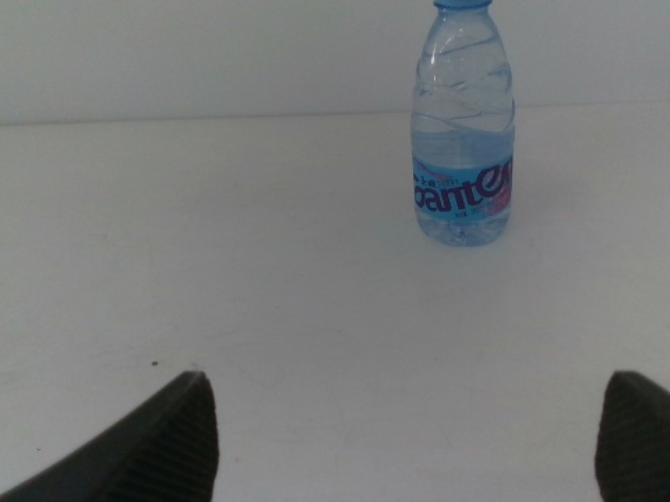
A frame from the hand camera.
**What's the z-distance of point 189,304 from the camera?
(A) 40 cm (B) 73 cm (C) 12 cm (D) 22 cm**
A

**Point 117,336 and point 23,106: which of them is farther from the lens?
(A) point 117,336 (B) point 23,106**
B

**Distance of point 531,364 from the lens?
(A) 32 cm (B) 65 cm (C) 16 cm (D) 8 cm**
A

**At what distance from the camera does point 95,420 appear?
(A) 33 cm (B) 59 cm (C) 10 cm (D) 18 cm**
A

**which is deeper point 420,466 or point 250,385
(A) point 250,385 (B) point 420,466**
A

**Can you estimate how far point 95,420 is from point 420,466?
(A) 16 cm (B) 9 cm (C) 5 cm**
A

